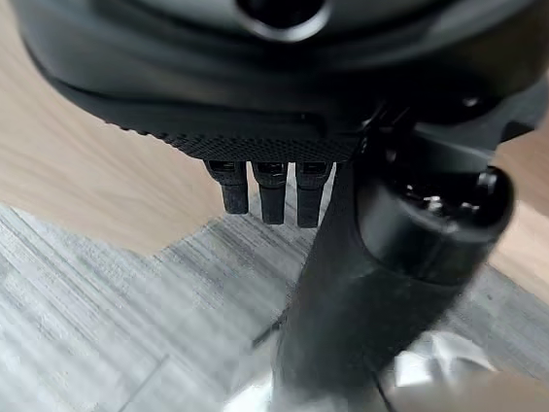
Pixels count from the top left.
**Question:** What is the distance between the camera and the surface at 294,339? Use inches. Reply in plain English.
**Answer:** The camera sees the surface at 294,339 at a depth of 3.7 inches.

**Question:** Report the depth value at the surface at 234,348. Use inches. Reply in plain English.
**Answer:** The distance from the camera to the surface at 234,348 is 20.0 inches.

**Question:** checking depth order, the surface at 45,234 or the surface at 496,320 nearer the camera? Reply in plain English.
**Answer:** In this photo, of the surface at 45,234 and the surface at 496,320, the one closer to the camera is the surface at 496,320.

